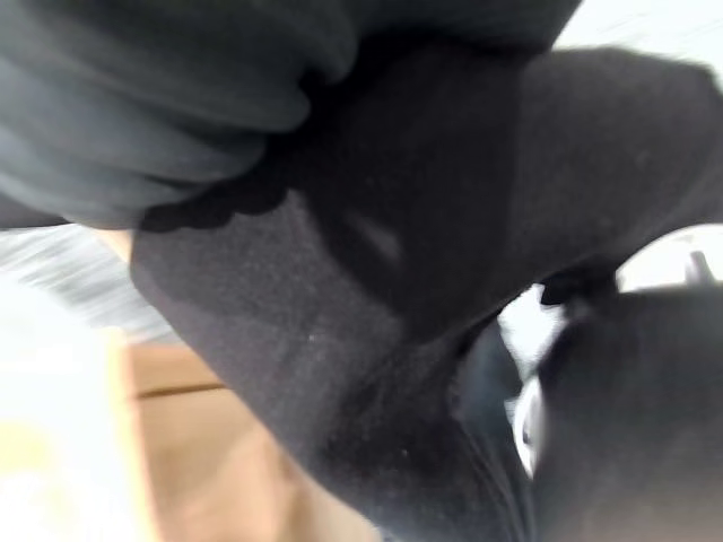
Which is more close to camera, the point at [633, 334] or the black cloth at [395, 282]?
The black cloth at [395, 282].
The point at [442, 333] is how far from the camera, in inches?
Roughly 3.0 in.
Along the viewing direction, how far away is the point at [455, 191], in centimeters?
Roughly 6.9 cm.
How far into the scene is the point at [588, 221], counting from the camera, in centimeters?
Roughly 7.8 cm.
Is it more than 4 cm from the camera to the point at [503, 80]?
Yes.
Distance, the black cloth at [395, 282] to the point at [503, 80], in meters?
Roughly 0.047 m.
